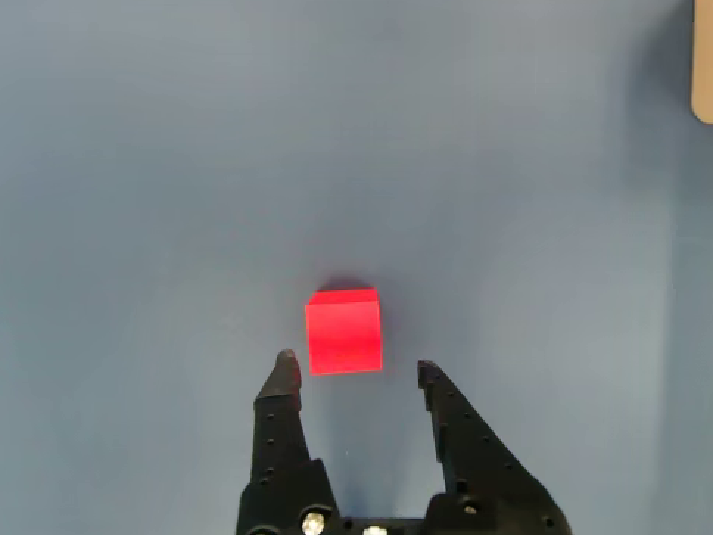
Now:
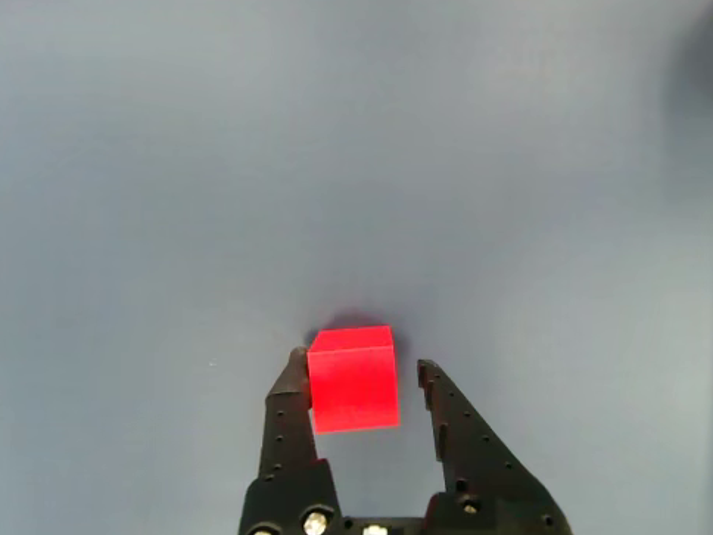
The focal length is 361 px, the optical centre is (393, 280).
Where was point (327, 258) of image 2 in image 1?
[319, 233]
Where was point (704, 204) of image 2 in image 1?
[660, 190]
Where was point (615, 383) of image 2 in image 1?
[573, 349]
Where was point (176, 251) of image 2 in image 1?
[182, 223]
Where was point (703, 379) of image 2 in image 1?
[652, 347]
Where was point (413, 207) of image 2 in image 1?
[397, 187]
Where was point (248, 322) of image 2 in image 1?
[247, 288]
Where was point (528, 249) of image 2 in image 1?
[500, 228]
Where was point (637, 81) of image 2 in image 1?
[603, 76]
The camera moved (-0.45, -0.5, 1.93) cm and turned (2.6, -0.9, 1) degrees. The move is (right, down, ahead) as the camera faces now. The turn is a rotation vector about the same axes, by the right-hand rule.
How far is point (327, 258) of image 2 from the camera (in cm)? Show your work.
Match in image 1: (319, 233)
Lens distortion: small
Without the rotation = (319, 233) rotated by (-2.6, 0.9, -1) degrees = (325, 251)
Parallax in y = 251 − 258 = -7 px, too small to triangulate
Depth ≈ 16.3 cm
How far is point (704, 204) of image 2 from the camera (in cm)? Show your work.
Match in image 1: (660, 190)
Lens distortion: small
Without the rotation = (660, 190) rotated by (-2.6, 0.9, -1) degrees = (665, 202)
Parallax in x = 665 − 704 = -39 px
Pixels from centre = 665 − 393 = 272 px
Depth = (focal length × move right − pixels from centre × move ahead) / parallax = (361 × (-0.45) − 272 × 1.93) / (-39) = (-162.45 − 524.96) / (-39) = -687.41 / (-39) = 17.6 cm
